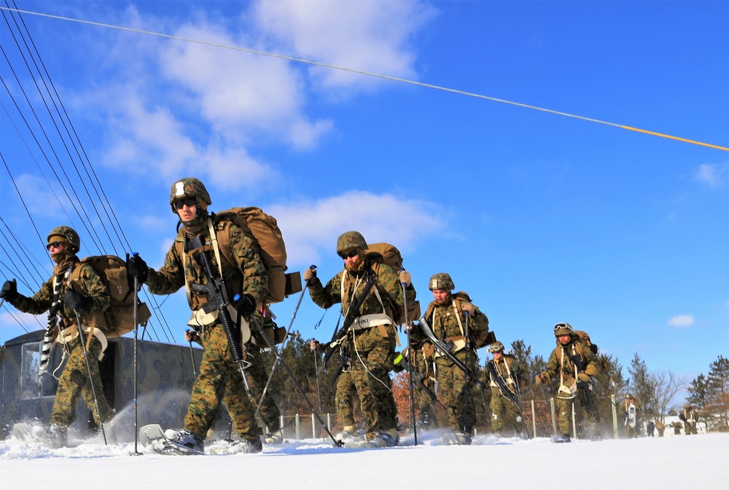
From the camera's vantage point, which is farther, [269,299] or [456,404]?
[456,404]

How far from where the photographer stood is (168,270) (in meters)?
6.91

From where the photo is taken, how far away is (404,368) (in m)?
9.01

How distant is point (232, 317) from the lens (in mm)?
6406

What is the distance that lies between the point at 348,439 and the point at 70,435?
145 inches

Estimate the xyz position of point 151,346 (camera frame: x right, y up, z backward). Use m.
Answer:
(-3.14, -1.49, -11.57)

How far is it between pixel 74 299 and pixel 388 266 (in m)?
3.42

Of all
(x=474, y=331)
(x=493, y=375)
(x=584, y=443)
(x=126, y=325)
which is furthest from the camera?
(x=493, y=375)

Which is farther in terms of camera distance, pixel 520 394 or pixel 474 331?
pixel 520 394

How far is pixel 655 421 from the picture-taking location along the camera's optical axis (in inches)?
1096

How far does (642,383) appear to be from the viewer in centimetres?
3603

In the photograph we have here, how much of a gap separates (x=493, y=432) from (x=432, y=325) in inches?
302

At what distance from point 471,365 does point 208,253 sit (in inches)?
212

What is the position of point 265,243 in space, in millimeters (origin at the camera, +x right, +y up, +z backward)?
(-856, 13, -6809)

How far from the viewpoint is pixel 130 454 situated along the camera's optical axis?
6.20 metres

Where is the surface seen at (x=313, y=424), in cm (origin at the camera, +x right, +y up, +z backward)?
(-128, -454, -1981)

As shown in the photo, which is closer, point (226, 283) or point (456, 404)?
point (226, 283)

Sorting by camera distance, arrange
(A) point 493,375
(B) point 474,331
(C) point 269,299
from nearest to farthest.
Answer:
(C) point 269,299, (B) point 474,331, (A) point 493,375

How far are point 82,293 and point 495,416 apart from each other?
11657 mm

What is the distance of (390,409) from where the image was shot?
26.3 feet

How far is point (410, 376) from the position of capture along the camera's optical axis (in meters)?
8.44

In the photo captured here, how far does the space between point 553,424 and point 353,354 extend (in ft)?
39.5

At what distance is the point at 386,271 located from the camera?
336 inches
